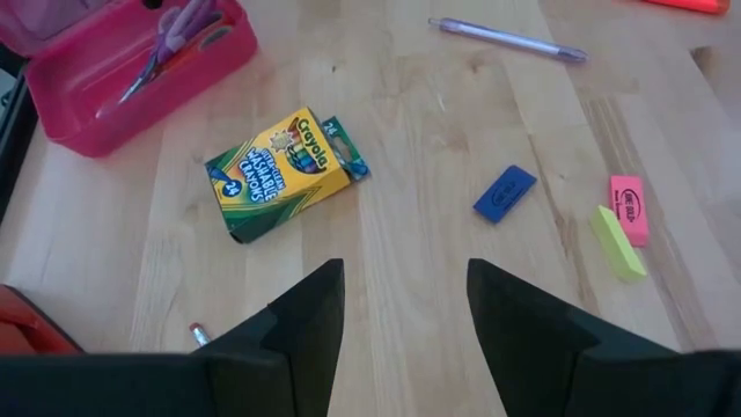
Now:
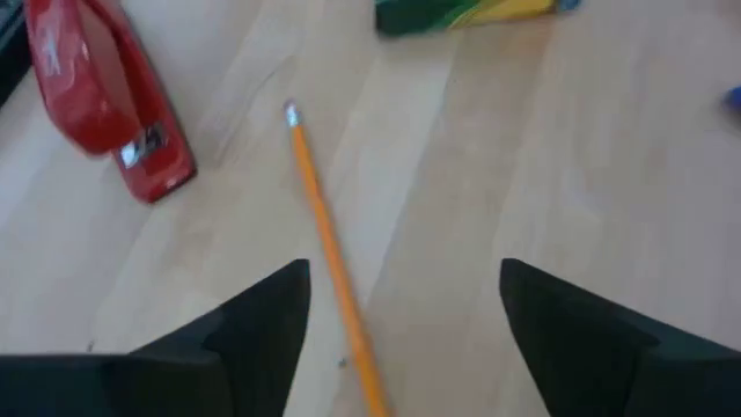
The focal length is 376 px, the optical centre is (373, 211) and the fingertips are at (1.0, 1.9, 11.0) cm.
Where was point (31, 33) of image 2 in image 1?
out of view
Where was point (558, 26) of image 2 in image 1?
[362, 186]
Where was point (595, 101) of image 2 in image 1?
[401, 235]
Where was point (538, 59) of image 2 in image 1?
[357, 217]
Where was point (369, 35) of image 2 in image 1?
[236, 244]
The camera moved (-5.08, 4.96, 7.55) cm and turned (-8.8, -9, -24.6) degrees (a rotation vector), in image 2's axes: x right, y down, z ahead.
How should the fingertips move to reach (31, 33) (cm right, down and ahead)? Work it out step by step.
In image 1: out of view, so can't triangulate
Estimated depth ≈ 18.4 cm
Right of the camera ≈ -16.9 cm
Down from the camera ≈ -8.8 cm
Offset = (right, down, depth) − fingertips = (-16.9, -8.8, 18.4) − (1.0, 1.9, 11.0) = (-17.9, -10.7, 7.4) cm
Between the fingers? no
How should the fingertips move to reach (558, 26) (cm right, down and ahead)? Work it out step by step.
In image 1: (362, 186)
Lens distortion: small
Corrected for the turn = (362, 186) rotated by (8.8, 9, 24.6) degrees = (444, 138)
Parallax in x = 444 − 558 = -114 px
Pixels from centre = 444 − 373 = 71 px
Depth = (focal length × move right − pixels from centre × move ahead) ÷ parallax = (376 × (-5.08) − 71 × 7.55) ÷ (-114) = (-1910.08 − 536.05) ÷ (-114) = -2446.13 ÷ (-114) = 21.5 cm
Right of the camera ≈ 10.7 cm
Down from the camera ≈ -10.8 cm
Offset = (right, down, depth) − fingertips = (10.7, -10.8, 21.5) − (1.0, 1.9, 11.0) = (9.7, -12.7, 10.5) cm
Between the fingers? no
